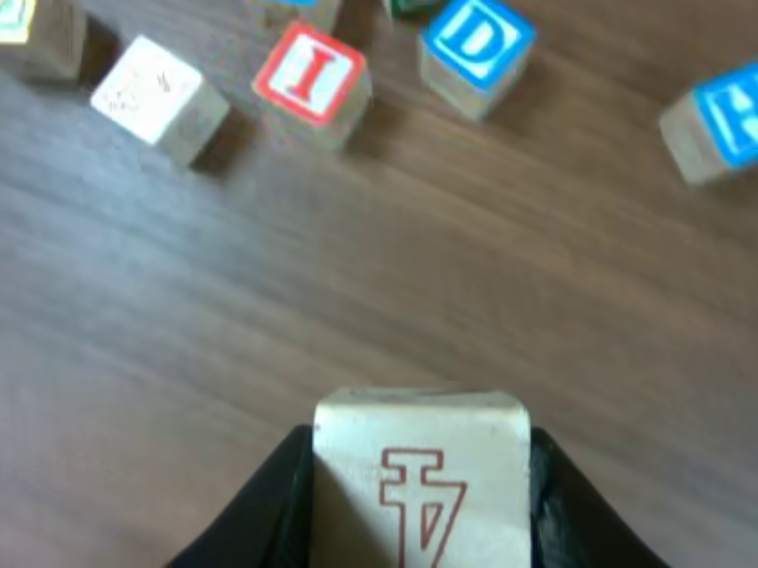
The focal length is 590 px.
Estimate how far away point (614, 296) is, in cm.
22.1
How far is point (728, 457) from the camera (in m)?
0.213
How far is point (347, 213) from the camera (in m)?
0.225
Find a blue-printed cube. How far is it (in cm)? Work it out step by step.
Location: (475, 44)
Edges: (440, 93), (508, 9)
Apparent size = sqrt((508 - 440)**2 + (93 - 9)**2) = 108 px
Real size ~ 3.9 cm
Depth = focal length * real size / apparent size = 590 * 3.9 / 108 = 21.3 cm
